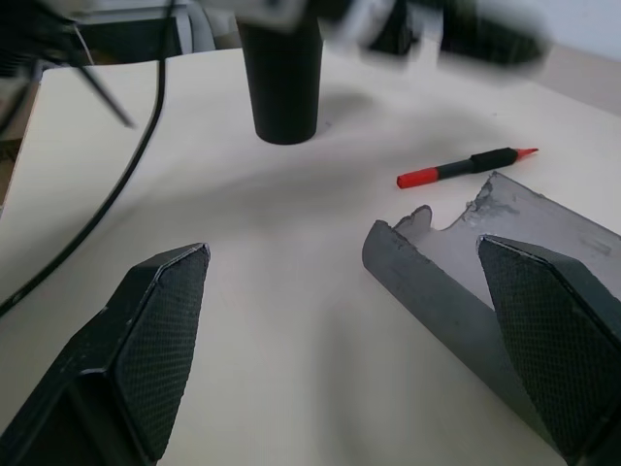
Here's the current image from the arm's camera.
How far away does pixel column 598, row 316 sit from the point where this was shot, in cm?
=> about 6.1 cm
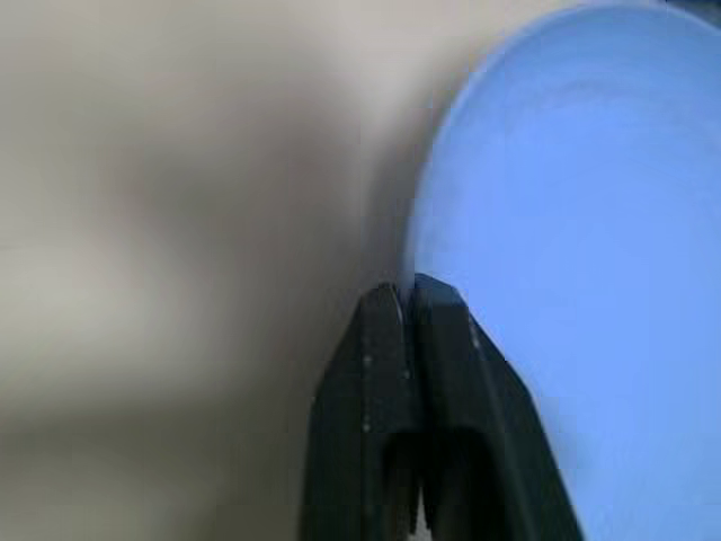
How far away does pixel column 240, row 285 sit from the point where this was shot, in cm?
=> about 10.0 cm
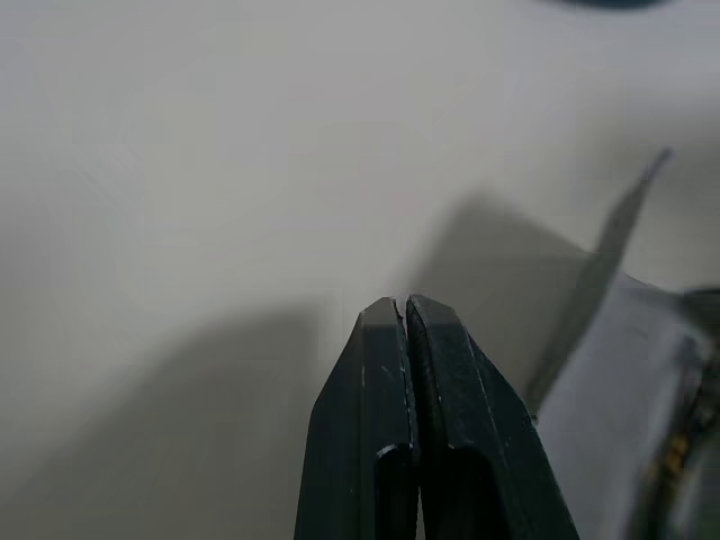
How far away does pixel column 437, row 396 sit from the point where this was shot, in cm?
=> about 6.3 cm
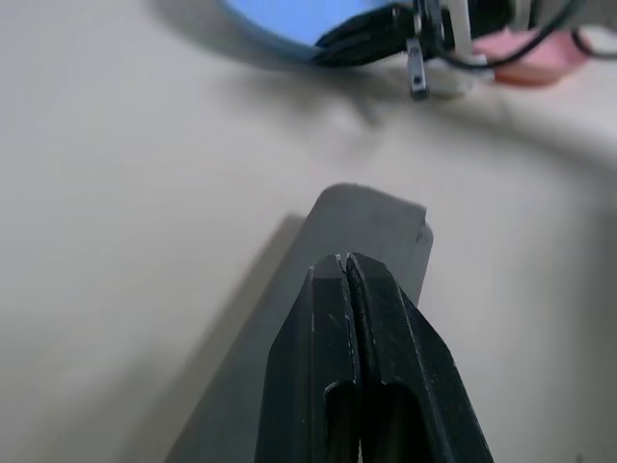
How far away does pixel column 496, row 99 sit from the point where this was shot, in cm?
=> about 32.5 cm
